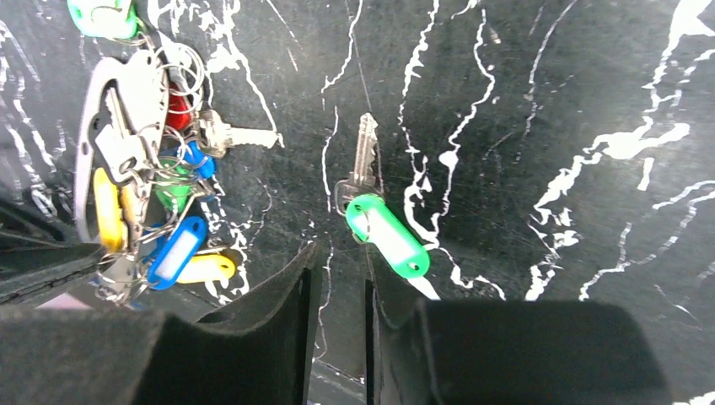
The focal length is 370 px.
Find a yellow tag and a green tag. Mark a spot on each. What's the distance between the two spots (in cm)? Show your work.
Yellow tag: at (112, 229), depth ~ 20.2 cm
Green tag: at (379, 229), depth ~ 16.6 cm
Difference across the image ~ 14.6 cm
Depth difference = 20.2 - 16.6 = 3.6 cm
Distance = sqrt(difference across the image**2 + depth difference**2) = sqrt(14.6**2 + 3.6**2) = 15.0 cm
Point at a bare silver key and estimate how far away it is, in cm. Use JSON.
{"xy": [358, 185], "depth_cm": 16.6}
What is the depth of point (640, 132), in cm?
11.2
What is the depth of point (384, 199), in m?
0.17
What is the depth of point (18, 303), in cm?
17.4
